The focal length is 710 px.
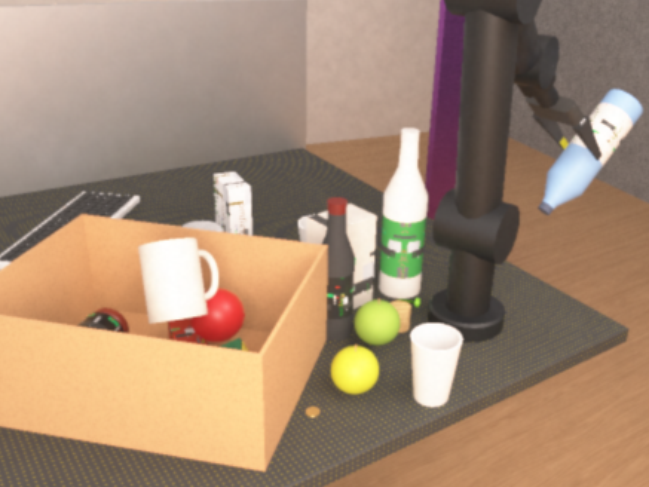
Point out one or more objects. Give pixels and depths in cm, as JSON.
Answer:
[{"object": "bottle", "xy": [404, 224], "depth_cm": 121.0}, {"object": "cup", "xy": [434, 363], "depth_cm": 95.6}]

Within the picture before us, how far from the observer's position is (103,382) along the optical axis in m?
0.890

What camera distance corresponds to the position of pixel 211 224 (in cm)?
128.0

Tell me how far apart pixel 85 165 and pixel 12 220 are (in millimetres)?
245

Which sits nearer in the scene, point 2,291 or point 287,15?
point 2,291

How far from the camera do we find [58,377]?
0.905 meters

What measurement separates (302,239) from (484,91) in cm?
48.8

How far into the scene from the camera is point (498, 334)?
1.159 meters

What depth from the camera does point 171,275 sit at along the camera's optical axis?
97.0 cm

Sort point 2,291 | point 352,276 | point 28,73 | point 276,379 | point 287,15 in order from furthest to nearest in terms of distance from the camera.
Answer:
1. point 287,15
2. point 28,73
3. point 352,276
4. point 2,291
5. point 276,379

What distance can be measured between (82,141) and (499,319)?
1079 mm

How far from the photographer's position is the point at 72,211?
1554 millimetres

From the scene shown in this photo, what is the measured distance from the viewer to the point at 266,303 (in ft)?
3.747

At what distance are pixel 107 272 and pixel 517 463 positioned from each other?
1.297 meters

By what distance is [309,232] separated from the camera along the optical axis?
3.881ft

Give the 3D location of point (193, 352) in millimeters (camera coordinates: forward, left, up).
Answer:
(836, 149, -126)

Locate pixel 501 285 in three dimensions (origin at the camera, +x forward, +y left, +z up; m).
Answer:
(1.318, -0.334, -0.080)
